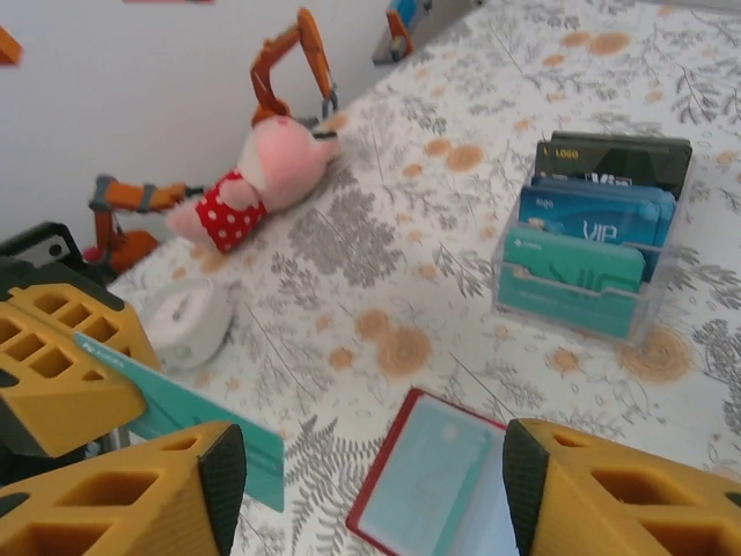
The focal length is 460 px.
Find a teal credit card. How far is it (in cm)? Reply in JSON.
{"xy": [580, 283], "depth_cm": 30.1}
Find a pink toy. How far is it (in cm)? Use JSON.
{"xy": [281, 165], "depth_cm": 47.6}
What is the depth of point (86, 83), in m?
0.53
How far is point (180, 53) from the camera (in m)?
0.56
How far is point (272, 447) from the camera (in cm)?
14.5
